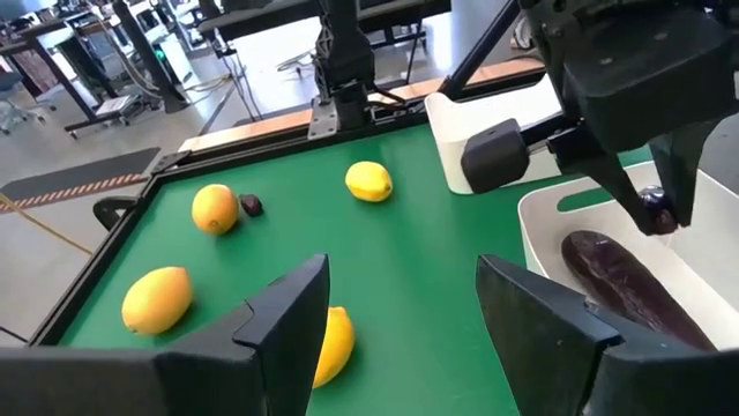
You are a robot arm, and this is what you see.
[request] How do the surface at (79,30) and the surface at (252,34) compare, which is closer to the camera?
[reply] surface at (252,34)
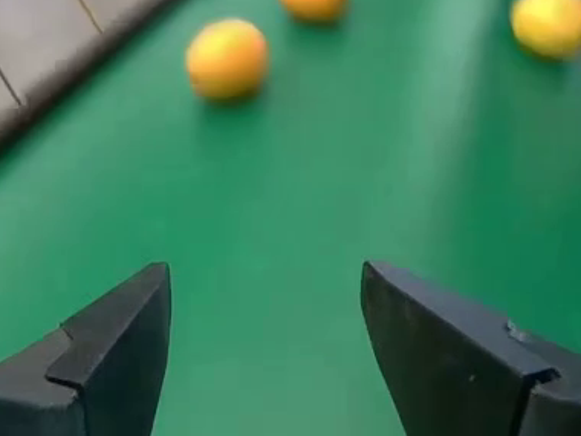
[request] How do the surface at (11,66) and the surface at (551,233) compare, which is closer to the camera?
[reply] surface at (551,233)
